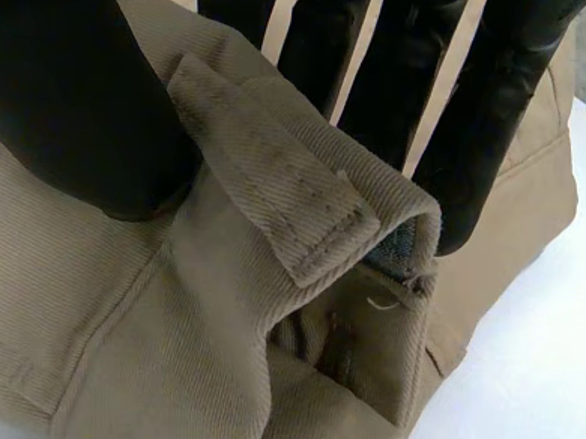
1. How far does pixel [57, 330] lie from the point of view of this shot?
11.6cm
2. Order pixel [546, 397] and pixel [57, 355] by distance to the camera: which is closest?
pixel [57, 355]
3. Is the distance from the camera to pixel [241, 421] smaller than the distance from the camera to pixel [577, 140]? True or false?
true
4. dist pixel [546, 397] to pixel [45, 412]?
16.8cm
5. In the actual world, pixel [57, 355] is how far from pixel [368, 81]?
8.7cm
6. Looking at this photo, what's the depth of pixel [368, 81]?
13.0cm
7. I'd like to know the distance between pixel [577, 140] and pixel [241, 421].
42.5cm
